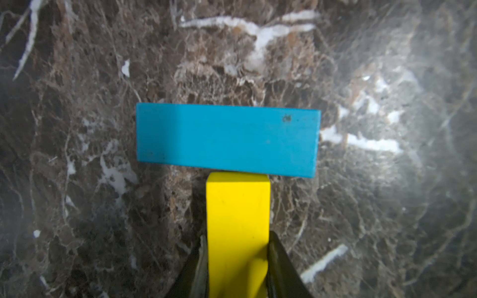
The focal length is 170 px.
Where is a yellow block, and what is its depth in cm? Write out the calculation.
Pixel: (237, 191)
Edge pixels: (207, 235), (268, 235)
Apparent span = 268 - 207 = 61 px
True span: about 2.9 cm
Distance from the camera = focal length * true span / apparent span = 170 * 2.9 / 61 = 8.1 cm
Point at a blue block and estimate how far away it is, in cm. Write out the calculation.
Pixel: (242, 139)
Edge pixels: (137, 134), (317, 144)
Apparent span = sqrt((317 - 137)^2 + (144 - 134)^2) = 180 px
True span: about 8.8 cm
Distance from the camera = focal length * true span / apparent span = 170 * 8.8 / 180 = 8.3 cm
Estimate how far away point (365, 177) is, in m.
0.086
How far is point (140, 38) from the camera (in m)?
0.097
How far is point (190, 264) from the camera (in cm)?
6.9
